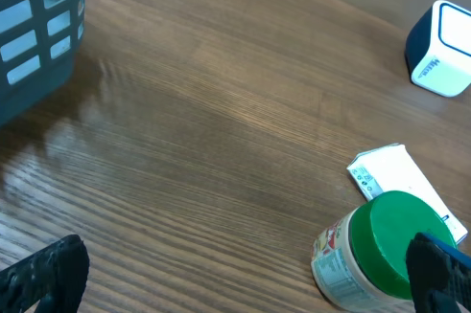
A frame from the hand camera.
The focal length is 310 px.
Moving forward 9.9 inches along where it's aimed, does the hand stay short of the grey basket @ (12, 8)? No.
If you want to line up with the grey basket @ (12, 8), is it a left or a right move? Left.
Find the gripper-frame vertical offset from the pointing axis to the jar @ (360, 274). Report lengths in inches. 3.6 inches down.
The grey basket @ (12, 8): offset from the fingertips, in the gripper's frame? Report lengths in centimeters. 13.6 centimeters left, then 6.3 centimeters up, then 12.3 centimeters forward.
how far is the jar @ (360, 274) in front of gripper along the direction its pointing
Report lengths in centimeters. 7.0 centimeters.
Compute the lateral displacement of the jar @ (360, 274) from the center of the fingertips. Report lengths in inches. 2.8 inches right.
